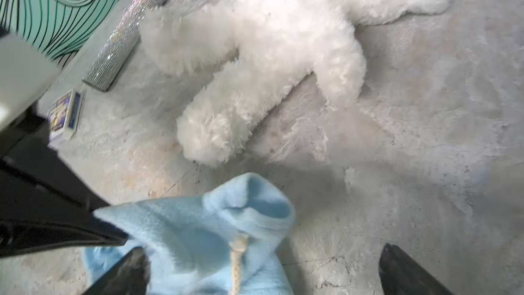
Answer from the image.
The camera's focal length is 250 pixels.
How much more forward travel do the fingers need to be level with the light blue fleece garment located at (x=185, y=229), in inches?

1.9 inches.

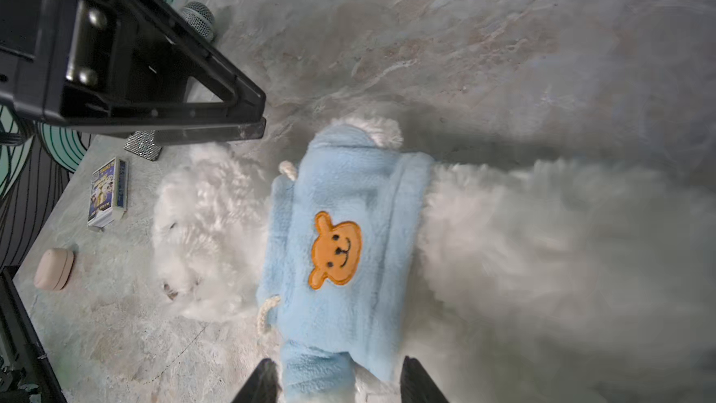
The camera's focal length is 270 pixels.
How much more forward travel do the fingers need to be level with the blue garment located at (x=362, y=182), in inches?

3.1 inches.

